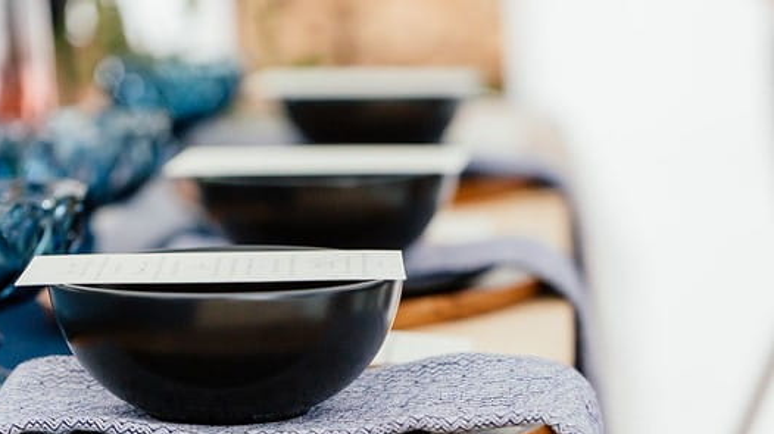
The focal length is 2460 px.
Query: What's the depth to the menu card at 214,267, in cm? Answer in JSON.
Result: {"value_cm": 113.1}
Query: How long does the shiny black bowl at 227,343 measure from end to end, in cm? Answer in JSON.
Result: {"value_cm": 13.9}
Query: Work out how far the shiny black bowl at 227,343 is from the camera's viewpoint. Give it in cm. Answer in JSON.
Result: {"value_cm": 108.3}
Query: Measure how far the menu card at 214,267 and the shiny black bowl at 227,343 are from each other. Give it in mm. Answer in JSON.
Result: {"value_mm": 59}
